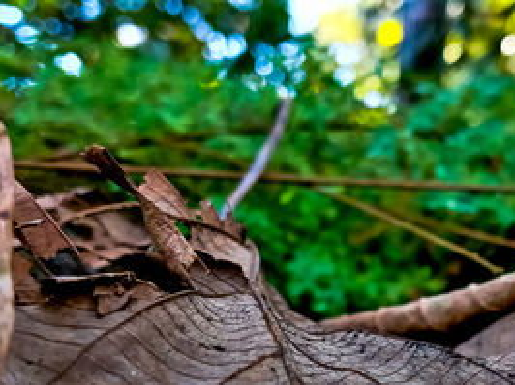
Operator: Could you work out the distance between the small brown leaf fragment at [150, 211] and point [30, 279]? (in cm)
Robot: about 3.9 cm
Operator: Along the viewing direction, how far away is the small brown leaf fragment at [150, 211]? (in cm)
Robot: about 26.0 cm
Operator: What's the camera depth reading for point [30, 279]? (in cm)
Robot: about 23.2 cm
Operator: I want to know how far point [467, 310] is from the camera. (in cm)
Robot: about 30.1 cm
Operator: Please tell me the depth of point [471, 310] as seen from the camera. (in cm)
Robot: about 30.1 cm
